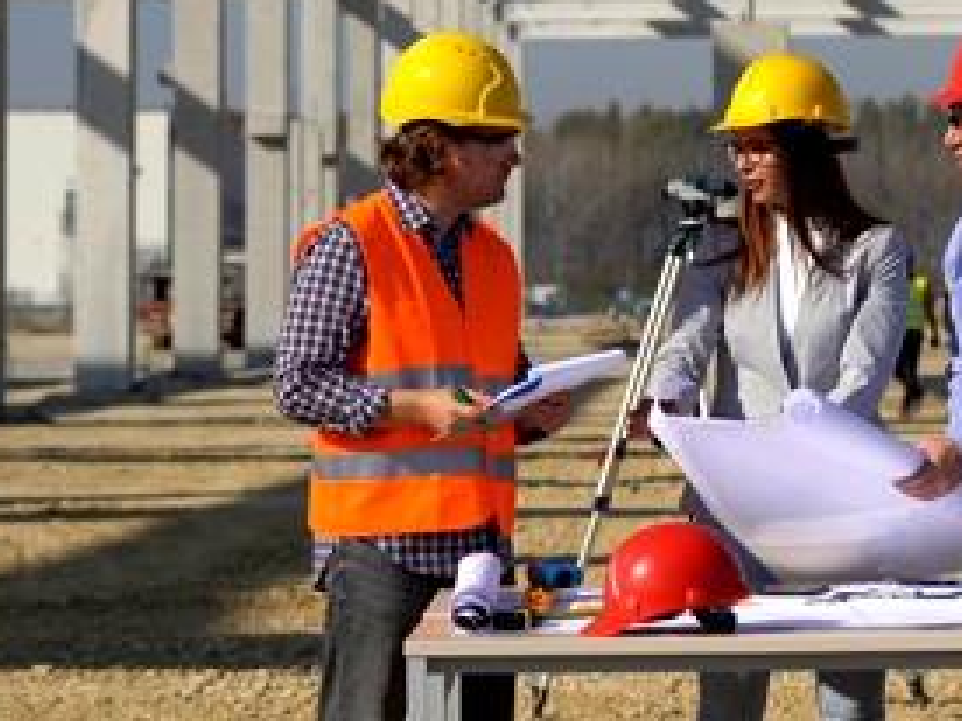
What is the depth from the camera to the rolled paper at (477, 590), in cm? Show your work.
Edges: (482, 550), (475, 631)
Actual size parallel to the image plane ≈ 13.0 cm
Size in the image = √((482 - 475)² + (631 - 550)²) = 81 px
Focal length ≈ 3550 px
Depth = focal length × actual size / size in the image = 3550 × 13.0 / 81 = 569.8 cm
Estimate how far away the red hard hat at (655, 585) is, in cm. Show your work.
Edges: (602, 587), (748, 587)
Actual size parallel to the image plane ≈ 23.2 cm
Size in the image = 748 - 602 = 146 px
Depth = focal length × actual size / size in the image = 3550 × 23.2 / 146 = 564.1 cm
